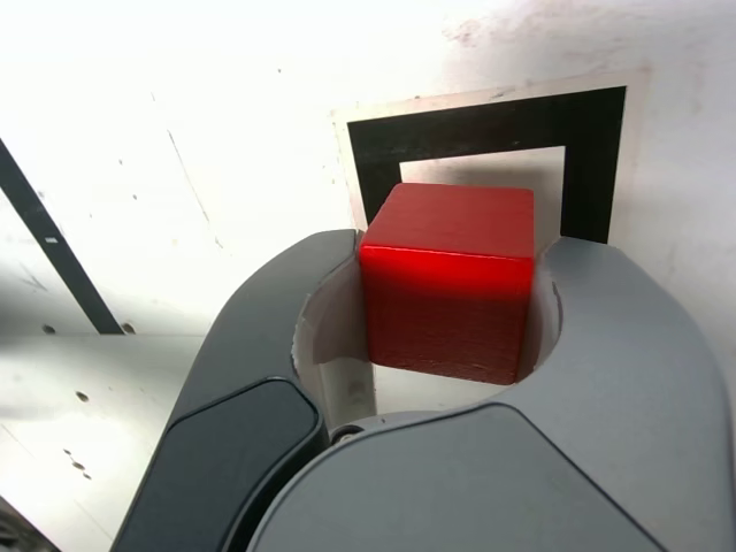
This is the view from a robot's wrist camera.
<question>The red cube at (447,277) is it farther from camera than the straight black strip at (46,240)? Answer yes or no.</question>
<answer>No</answer>
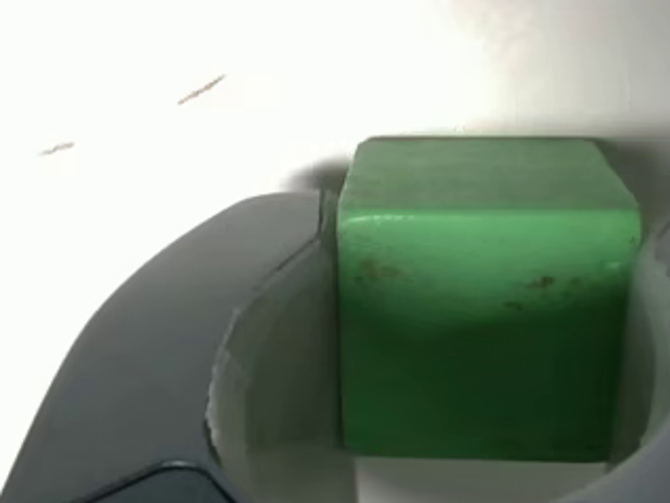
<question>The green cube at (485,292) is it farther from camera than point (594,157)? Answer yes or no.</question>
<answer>No</answer>
